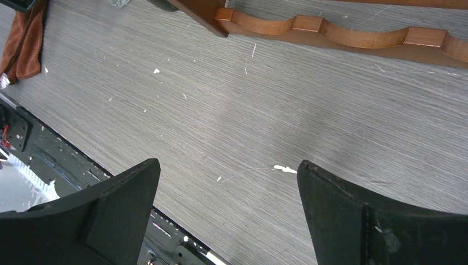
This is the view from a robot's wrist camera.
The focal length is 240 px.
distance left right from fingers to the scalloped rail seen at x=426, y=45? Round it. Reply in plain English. Just about 16 centimeters right.
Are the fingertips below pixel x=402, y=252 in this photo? No.
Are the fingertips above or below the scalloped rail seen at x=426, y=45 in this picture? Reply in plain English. The fingertips appear below the scalloped rail seen at x=426, y=45 in the picture.
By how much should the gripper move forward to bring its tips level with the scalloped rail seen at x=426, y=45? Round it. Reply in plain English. The scalloped rail seen at x=426, y=45 is 10 centimeters ahead.
